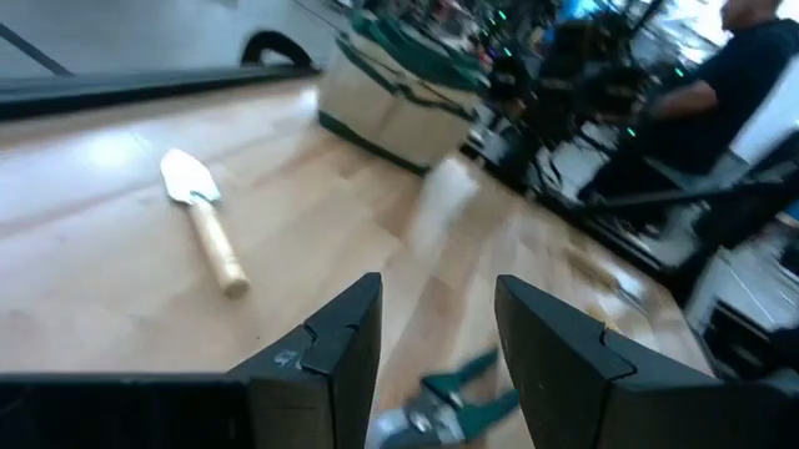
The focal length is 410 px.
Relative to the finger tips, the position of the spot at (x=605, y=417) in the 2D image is lower.
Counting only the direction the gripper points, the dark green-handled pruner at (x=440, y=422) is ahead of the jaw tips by 10 centimeters.
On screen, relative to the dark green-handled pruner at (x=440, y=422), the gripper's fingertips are higher.
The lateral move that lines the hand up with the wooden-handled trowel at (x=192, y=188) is 18 centimeters to the left.
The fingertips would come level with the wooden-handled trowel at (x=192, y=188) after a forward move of 22 centimeters.
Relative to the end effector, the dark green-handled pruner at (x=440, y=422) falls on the right.
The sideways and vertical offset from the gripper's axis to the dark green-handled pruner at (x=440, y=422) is 1 centimeter to the right and 15 centimeters down.
